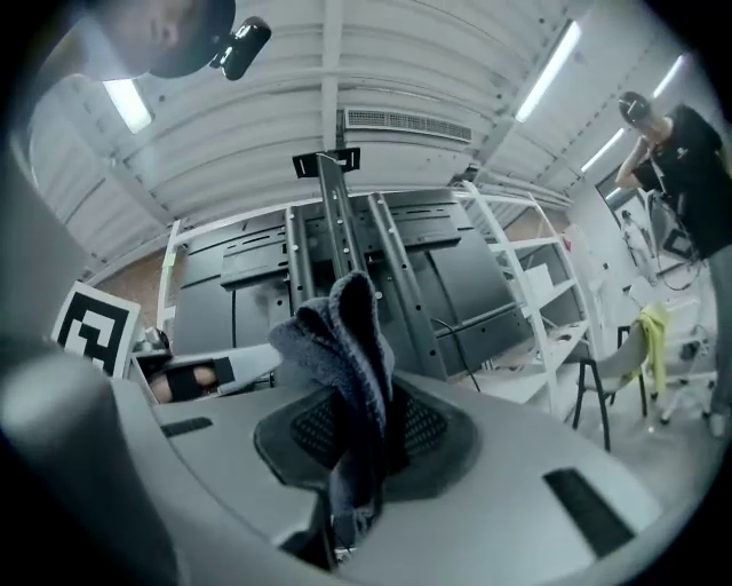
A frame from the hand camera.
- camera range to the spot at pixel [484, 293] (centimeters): 48
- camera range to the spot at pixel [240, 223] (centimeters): 55
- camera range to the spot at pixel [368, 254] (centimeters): 41
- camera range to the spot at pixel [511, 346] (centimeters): 42
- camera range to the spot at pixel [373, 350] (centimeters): 8
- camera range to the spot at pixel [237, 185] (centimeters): 140
